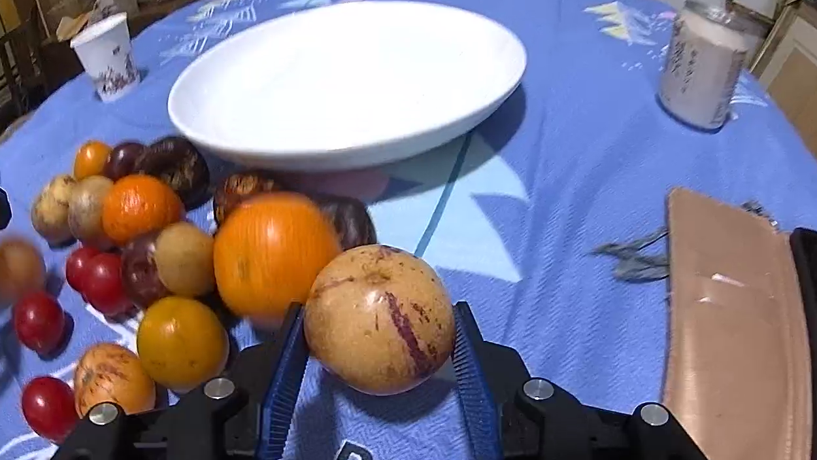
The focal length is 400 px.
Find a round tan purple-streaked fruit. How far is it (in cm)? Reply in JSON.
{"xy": [378, 318], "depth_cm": 9.8}
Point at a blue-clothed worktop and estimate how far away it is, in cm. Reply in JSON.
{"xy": [562, 222], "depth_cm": 18.5}
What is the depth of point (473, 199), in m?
0.205
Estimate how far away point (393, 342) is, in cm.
9.6
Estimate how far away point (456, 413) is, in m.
0.127
